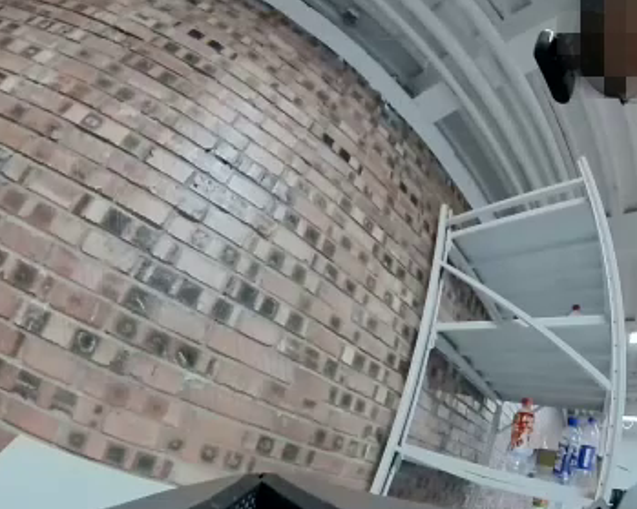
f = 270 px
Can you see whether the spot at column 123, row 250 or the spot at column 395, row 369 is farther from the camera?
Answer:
spot at column 395, row 369
